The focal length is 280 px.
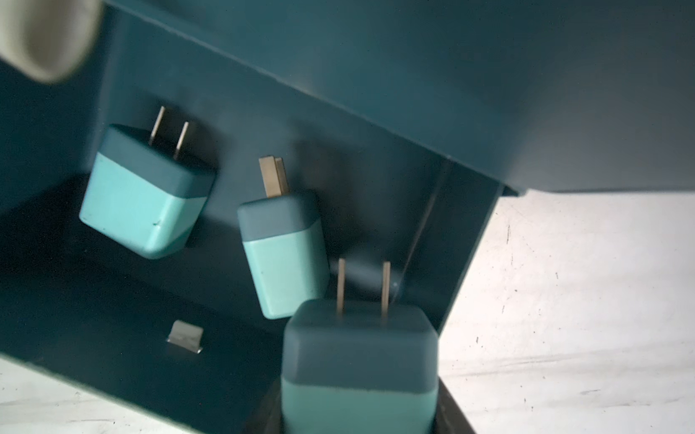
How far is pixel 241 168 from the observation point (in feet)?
0.552

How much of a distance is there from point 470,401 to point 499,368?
36 millimetres

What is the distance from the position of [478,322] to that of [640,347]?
139mm

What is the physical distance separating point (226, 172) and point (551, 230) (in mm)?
243

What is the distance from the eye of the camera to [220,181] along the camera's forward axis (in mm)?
170

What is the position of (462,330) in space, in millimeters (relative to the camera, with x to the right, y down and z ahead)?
(96, 88, 226)

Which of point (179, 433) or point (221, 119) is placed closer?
point (221, 119)

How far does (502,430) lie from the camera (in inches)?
8.98

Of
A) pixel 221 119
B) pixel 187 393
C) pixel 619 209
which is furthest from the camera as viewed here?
pixel 619 209

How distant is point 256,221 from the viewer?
133 mm

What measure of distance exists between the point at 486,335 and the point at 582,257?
0.320ft

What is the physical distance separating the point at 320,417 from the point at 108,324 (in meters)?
0.146

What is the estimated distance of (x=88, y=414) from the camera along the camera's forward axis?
23.6 cm

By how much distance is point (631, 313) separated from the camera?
222 mm

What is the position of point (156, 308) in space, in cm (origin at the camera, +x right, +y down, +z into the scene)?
(-11.7, 5.3, 17.4)

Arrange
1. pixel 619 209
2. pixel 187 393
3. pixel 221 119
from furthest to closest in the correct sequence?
pixel 619 209
pixel 221 119
pixel 187 393

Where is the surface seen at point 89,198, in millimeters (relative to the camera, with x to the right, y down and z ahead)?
(-128, -8, 145)

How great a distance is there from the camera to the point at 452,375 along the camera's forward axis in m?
0.228

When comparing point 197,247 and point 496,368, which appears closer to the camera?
point 197,247

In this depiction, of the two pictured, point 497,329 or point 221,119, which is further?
point 497,329

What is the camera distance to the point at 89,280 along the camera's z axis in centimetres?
17.5

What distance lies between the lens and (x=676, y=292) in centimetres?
22.0
